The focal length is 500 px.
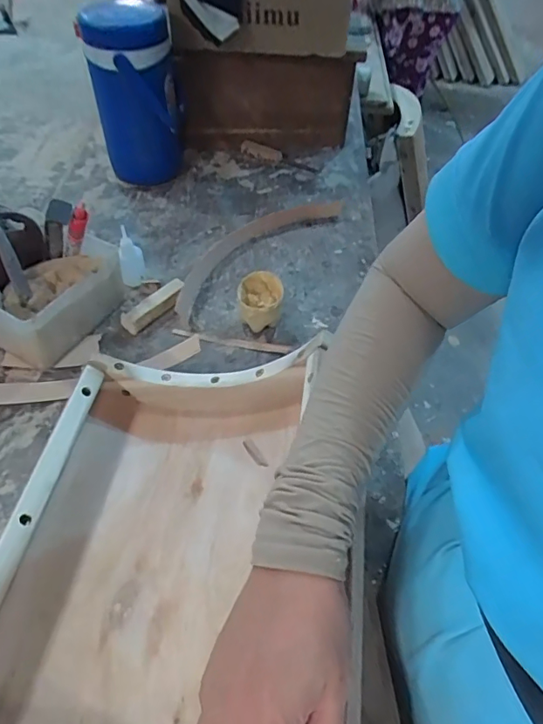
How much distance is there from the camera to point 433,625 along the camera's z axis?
0.32 meters

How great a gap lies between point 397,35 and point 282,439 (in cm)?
169.1

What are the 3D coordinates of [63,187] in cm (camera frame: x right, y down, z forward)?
(-34.9, -29.3, 84.5)

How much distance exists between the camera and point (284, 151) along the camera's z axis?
0.92 m

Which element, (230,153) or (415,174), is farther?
(415,174)

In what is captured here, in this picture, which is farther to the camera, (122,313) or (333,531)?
(122,313)

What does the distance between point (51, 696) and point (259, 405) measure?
29.1 cm

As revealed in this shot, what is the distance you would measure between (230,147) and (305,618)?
2.854 ft

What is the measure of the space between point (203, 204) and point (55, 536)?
0.56m

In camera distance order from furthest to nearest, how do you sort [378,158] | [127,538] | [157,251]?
[378,158]
[157,251]
[127,538]

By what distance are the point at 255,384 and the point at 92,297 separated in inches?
9.58

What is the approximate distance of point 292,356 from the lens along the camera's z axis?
0.47 metres

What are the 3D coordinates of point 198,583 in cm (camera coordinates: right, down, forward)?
(-6.1, 18.5, 42.1)

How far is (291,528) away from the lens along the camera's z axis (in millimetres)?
288

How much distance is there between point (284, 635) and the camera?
25.9cm

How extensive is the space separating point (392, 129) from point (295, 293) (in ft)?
3.11

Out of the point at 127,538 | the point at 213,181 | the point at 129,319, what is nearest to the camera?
the point at 127,538

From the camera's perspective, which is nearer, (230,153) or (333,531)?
(333,531)

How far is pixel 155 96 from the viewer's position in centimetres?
77.8

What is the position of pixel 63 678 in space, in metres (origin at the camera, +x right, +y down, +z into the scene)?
(-0.160, 0.243, 0.386)

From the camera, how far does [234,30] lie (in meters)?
0.76

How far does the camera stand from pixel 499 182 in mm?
266

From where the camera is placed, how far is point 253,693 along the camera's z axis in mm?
255
